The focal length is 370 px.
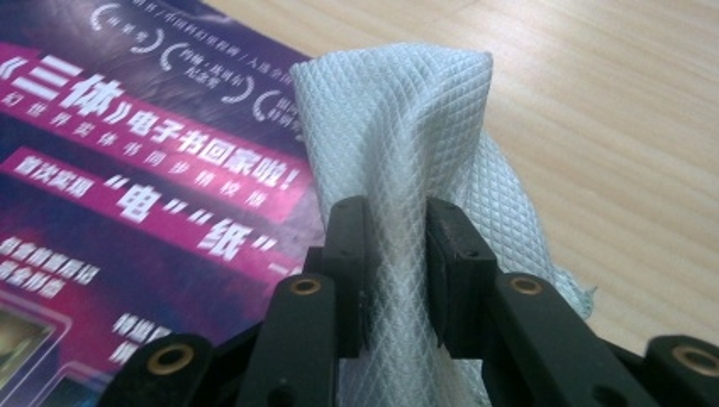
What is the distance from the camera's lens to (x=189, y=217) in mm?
118

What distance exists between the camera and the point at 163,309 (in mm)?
106

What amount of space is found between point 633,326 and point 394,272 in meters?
0.092

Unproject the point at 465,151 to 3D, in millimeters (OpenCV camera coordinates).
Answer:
(29, -14, 100)

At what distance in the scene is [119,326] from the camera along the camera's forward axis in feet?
0.339

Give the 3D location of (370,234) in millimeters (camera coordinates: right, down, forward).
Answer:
(3, 7, 85)

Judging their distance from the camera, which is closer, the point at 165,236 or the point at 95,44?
the point at 165,236

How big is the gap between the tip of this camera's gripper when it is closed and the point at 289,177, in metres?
0.039

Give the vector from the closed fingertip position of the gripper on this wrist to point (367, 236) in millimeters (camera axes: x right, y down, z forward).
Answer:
(-7, -1, -29)

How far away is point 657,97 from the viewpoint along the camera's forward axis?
0.513 ft

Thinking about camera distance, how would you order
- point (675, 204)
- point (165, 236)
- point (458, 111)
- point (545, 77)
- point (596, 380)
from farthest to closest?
point (545, 77) > point (675, 204) > point (165, 236) > point (458, 111) > point (596, 380)

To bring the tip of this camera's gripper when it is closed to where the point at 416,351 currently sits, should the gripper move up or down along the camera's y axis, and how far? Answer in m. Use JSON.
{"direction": "down", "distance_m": 0.022}

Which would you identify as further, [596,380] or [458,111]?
[458,111]

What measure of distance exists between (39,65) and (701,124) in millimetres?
263

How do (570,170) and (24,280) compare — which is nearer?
(24,280)

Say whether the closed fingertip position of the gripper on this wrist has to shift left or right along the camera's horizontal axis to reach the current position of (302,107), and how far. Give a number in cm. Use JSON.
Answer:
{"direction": "left", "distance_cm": 2.5}

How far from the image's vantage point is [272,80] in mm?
142

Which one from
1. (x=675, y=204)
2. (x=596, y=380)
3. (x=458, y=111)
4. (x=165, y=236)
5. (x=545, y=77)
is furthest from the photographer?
(x=545, y=77)

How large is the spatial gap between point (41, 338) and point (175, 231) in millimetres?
44

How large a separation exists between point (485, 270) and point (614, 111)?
0.128 meters

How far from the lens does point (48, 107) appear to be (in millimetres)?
131

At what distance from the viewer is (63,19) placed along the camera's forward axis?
5.77 inches

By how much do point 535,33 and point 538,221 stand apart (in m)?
0.114

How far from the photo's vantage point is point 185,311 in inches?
4.17

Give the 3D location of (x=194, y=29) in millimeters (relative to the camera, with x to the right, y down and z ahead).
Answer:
(-67, -72, 150)

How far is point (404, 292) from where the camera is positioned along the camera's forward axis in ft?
0.258

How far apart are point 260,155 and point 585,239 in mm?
118
